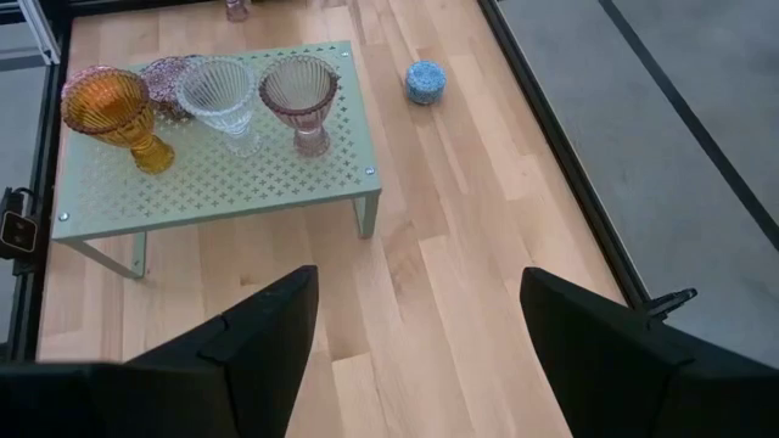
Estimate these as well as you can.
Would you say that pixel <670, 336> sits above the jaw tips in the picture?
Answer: No.
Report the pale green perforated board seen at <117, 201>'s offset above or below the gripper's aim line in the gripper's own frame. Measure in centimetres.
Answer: 6.4 centimetres down.
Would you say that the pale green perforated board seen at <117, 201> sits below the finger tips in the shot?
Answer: No.
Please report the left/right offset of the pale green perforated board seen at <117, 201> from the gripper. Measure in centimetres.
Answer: 27.9 centimetres left.
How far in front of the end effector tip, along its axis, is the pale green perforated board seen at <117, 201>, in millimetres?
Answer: 273 millimetres.
